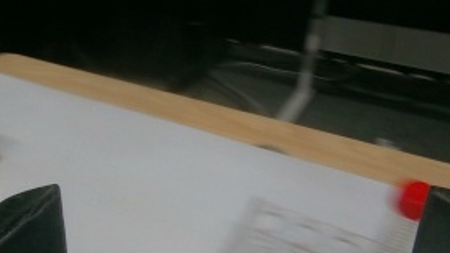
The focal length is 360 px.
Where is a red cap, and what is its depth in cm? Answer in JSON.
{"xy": [413, 189], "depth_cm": 17.6}
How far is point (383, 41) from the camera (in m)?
1.484
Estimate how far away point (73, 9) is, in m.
1.529
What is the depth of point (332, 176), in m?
0.378
